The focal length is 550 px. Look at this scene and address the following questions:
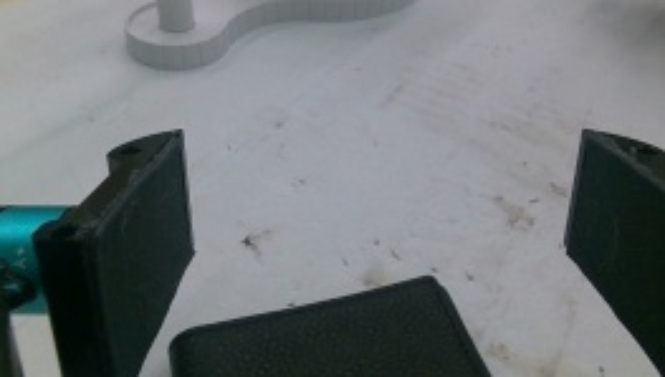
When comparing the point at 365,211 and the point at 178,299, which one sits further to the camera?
the point at 365,211

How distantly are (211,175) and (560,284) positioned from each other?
0.15 metres

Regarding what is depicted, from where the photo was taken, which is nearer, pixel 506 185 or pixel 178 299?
pixel 178 299

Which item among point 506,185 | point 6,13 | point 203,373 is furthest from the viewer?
point 6,13

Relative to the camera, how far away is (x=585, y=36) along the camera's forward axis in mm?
372

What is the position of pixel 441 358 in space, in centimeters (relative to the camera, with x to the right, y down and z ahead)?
(3.4, 5.2, 17.3)

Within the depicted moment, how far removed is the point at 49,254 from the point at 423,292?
14.1cm

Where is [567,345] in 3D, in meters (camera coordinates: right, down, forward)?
(0.085, 0.056, 0.201)

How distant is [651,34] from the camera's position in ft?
1.26

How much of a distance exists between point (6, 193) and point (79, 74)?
0.294ft

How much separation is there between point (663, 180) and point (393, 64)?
253 mm

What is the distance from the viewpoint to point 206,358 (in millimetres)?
167

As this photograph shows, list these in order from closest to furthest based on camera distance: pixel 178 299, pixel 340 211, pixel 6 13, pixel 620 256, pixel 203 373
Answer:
pixel 620 256 < pixel 203 373 < pixel 178 299 < pixel 340 211 < pixel 6 13

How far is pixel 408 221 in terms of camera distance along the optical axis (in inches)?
9.31

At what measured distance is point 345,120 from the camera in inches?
11.14

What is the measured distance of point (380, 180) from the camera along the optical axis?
25.3 cm

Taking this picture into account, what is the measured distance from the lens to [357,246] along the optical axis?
0.737 feet

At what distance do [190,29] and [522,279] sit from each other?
22.1 centimetres

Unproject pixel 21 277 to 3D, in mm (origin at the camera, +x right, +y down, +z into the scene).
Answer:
(-43, 12, 77)

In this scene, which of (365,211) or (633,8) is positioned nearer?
(365,211)

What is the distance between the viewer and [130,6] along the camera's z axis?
1.143 feet

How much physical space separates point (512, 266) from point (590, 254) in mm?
123

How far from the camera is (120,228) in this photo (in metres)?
0.08
